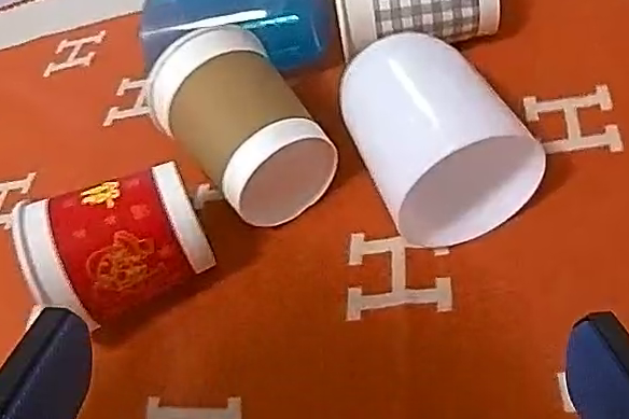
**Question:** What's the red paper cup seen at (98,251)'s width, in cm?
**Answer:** Maybe 6.1 cm.

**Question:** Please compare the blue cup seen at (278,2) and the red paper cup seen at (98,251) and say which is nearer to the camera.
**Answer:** Pretty sure it's the red paper cup.

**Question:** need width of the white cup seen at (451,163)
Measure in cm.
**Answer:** Best guess: 6.6 cm.

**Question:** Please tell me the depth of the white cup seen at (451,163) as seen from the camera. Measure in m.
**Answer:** The camera is 0.266 m from the white cup seen at (451,163).

